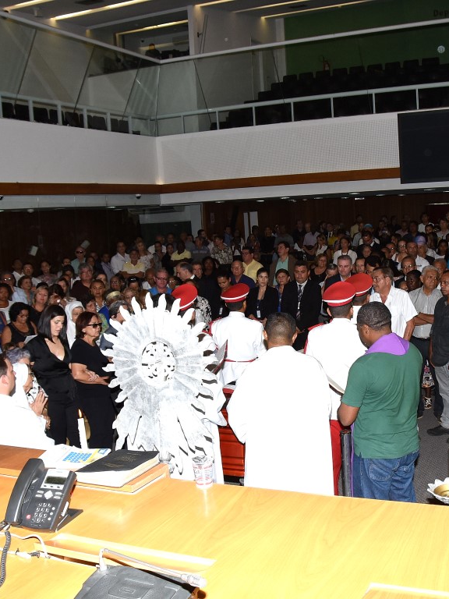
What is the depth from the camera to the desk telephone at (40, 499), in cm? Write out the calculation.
Edge pixels: (40, 458), (40, 531)
Physical size parallel to the image plane: about 24.7 cm
Size in the image = 531 - 458 = 73 px
Focal length: about 690 px
Depth = focal length * physical size / size in the image = 690 * 24.7 / 73 = 233.5 cm
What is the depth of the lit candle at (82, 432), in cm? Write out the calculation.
Edge pixels: (78, 410), (84, 449)
Physical size parallel to the image plane: about 16.3 cm
Size in the image = sqrt((84 - 78)^2 + (449 - 410)^2) = 39 px
Depth = focal length * physical size / size in the image = 690 * 16.3 / 39 = 288.4 cm
